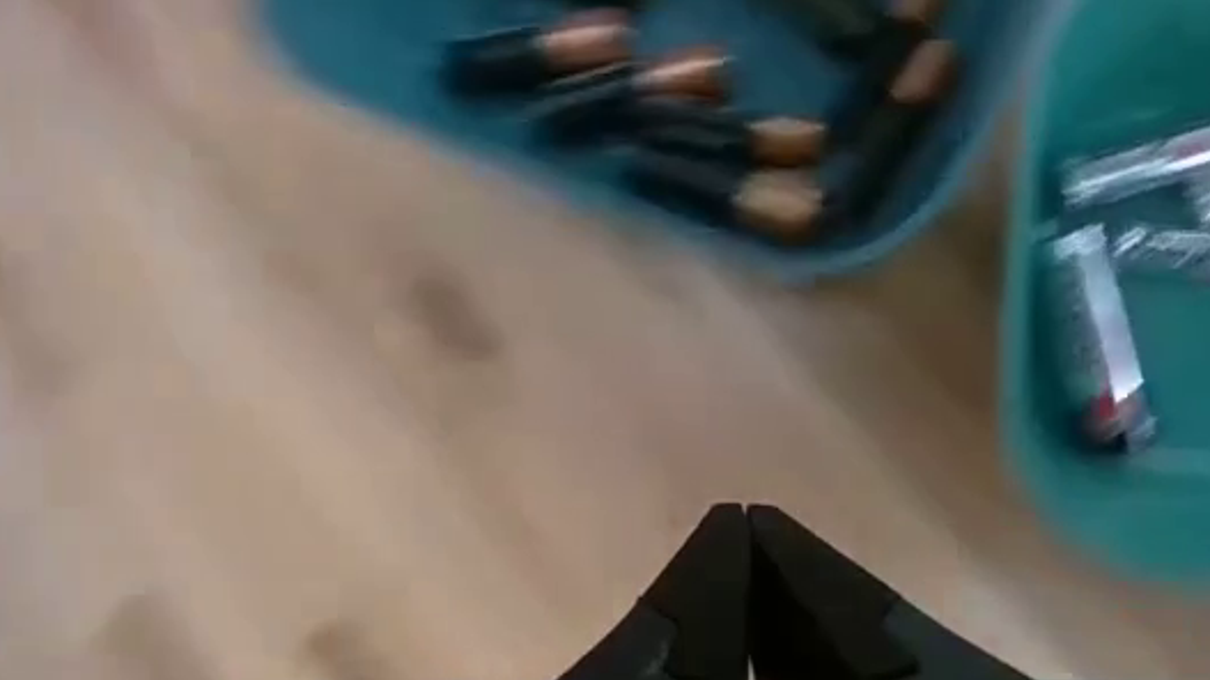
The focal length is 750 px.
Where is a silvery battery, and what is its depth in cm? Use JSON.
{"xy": [1105, 384], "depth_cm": 16.6}
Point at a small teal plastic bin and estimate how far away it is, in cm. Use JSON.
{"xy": [359, 37], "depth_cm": 22.3}
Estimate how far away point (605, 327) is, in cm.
20.7
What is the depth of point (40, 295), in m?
0.270
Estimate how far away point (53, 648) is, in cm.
28.0
